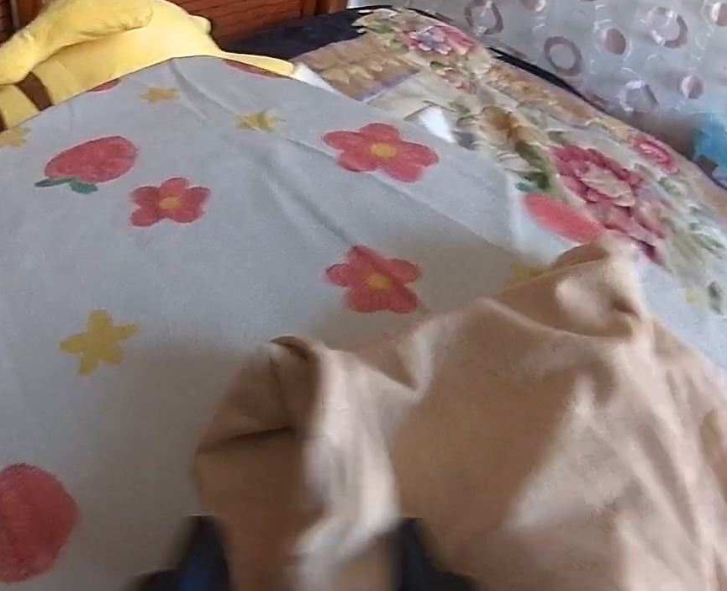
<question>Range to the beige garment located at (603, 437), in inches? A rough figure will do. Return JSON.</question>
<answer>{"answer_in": 5}</answer>
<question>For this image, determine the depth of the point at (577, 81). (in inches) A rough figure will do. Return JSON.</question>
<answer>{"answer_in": 63}</answer>
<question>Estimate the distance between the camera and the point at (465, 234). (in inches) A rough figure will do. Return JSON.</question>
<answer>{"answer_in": 7}</answer>
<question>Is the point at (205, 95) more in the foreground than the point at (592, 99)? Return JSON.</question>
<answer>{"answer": true}</answer>
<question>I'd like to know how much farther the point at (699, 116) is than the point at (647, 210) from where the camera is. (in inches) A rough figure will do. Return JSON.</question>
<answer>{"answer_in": 23}</answer>
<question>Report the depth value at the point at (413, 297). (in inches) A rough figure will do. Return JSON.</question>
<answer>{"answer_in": 6}</answer>
